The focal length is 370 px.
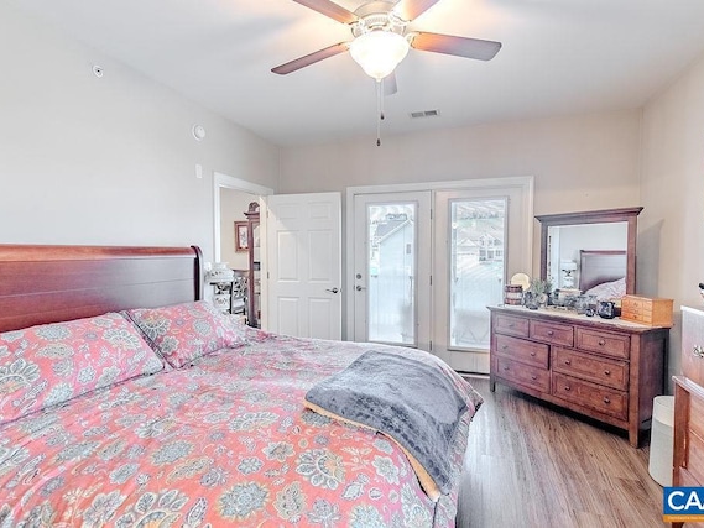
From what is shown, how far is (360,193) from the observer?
421 centimetres

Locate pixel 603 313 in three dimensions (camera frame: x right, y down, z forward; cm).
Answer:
(188, 37, 280)

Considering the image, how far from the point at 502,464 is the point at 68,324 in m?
2.56

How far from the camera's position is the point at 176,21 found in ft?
6.75

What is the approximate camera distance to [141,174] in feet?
8.80

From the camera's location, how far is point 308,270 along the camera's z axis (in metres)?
4.18

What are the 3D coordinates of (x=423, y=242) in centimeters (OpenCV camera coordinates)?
(77, -23, 403)

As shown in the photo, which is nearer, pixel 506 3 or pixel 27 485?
pixel 27 485

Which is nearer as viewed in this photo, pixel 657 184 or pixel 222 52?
pixel 222 52

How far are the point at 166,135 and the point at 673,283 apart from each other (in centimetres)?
395

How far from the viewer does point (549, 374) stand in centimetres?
300

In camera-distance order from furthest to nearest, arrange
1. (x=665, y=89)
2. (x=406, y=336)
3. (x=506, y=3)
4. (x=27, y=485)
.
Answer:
(x=406, y=336) > (x=665, y=89) > (x=506, y=3) > (x=27, y=485)

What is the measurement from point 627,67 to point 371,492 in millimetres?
3126

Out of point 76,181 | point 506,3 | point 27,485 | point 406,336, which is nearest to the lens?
point 27,485

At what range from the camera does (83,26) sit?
211cm

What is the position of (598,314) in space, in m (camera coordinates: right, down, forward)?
(1.87, 0.39, 2.84)

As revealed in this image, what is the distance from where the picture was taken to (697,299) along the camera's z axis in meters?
2.42

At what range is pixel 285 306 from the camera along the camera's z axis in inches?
167

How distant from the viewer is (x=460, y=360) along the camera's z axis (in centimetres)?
397

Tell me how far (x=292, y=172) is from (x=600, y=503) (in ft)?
13.2

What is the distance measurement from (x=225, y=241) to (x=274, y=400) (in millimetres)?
5502

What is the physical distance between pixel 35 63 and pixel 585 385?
13.3 ft

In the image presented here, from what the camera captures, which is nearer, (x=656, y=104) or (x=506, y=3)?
(x=506, y=3)
